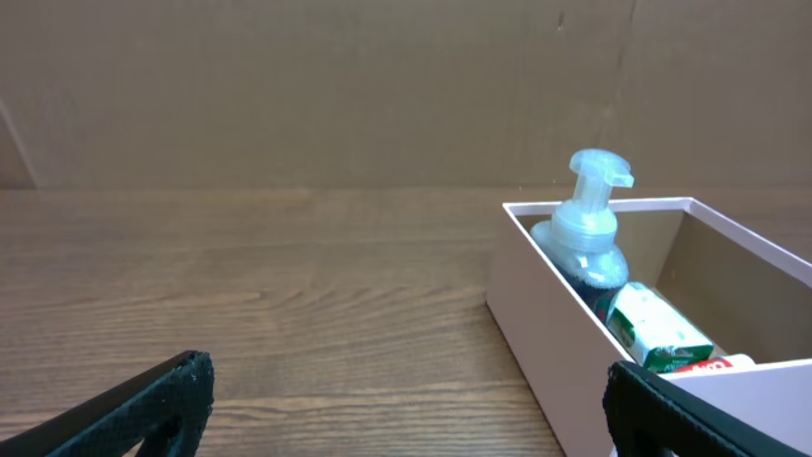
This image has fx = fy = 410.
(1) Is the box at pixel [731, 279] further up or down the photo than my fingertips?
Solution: up
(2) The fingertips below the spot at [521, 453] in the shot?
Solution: no
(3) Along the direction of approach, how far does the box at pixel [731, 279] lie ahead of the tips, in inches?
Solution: 8.5 inches
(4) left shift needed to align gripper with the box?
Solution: no
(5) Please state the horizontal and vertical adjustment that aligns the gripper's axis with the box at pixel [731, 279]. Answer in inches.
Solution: 10.6 inches to the right, 4.4 inches down
